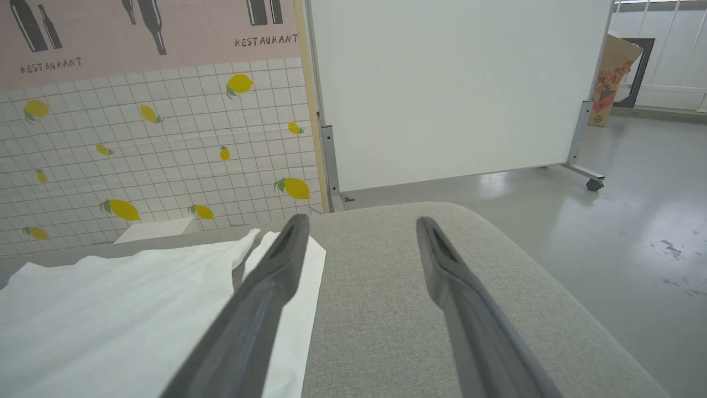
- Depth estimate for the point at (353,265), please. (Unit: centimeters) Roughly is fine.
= 35
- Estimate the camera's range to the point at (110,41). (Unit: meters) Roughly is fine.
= 0.70
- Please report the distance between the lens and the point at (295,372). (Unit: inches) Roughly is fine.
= 9
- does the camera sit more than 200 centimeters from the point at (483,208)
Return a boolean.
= false
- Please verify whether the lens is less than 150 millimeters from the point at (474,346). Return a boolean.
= true
